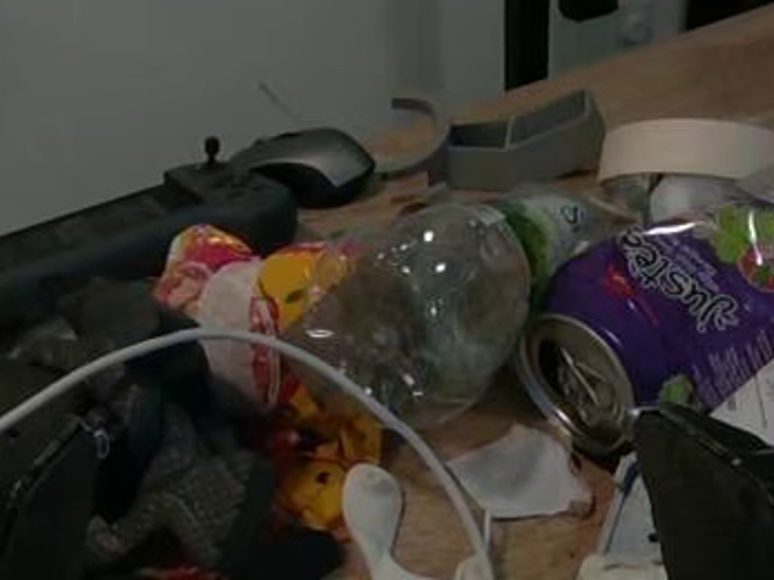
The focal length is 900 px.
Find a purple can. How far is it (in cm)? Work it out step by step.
Pixel: (672, 311)
Edges: (630, 228), (717, 404)
Span in the image = sqrt((717 - 630)**2 + (404 - 228)**2) = 196 px
Actual span ~ 6.4 cm
Depth = focal length * actual span / span in the image = 900 * 6.4 / 196 = 29.4 cm
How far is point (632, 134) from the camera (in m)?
0.371
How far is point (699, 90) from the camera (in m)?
0.521
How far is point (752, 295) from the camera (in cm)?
28.9
